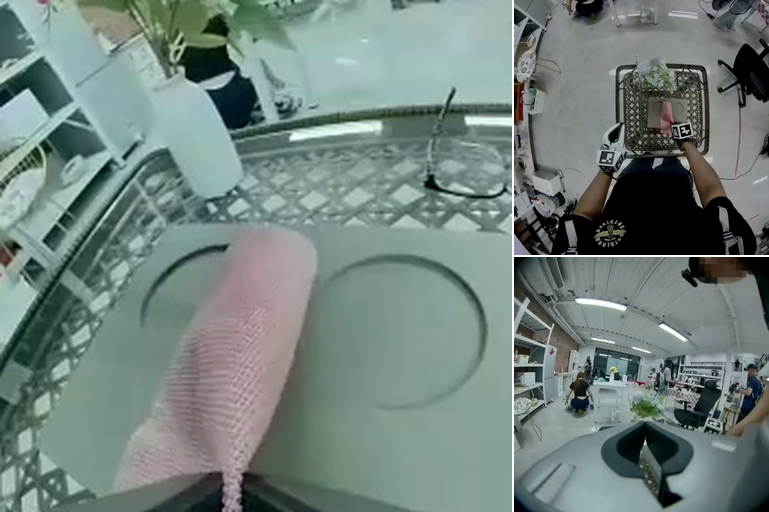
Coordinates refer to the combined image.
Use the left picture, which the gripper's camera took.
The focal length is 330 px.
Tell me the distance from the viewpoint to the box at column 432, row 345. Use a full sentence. Seen from the camera, the box at column 432, row 345 lies at a depth of 12.7 cm.
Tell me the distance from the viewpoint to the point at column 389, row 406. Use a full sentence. Seen from the camera, the point at column 389, row 406 lies at a depth of 11.7 cm.
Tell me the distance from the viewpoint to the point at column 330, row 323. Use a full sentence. Seen from the camera, the point at column 330, row 323 lies at a depth of 15.0 cm.
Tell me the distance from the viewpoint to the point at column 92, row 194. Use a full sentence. Seen from the camera, the point at column 92, row 194 lies at a depth of 226.8 cm.
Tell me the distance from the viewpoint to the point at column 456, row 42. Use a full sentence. Seen from the camera, the point at column 456, row 42 lies at a depth of 206.0 cm.
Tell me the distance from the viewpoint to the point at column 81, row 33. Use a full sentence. Seen from the camera, the point at column 81, row 33 lies at a depth of 206.3 cm.
